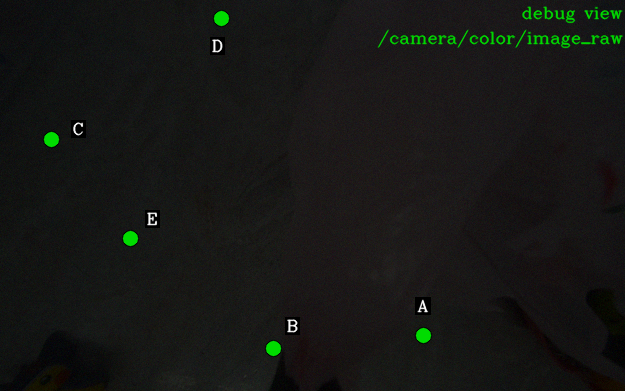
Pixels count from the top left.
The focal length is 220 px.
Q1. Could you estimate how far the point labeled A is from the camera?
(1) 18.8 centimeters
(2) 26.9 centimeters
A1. 2

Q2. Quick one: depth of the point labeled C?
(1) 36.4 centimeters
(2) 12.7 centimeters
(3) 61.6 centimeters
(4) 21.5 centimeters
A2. 4

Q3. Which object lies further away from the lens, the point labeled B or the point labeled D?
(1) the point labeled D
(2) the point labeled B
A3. 1

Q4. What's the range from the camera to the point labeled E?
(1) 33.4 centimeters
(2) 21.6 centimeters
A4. 2

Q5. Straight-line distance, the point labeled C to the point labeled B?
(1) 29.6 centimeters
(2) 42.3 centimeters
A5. 1

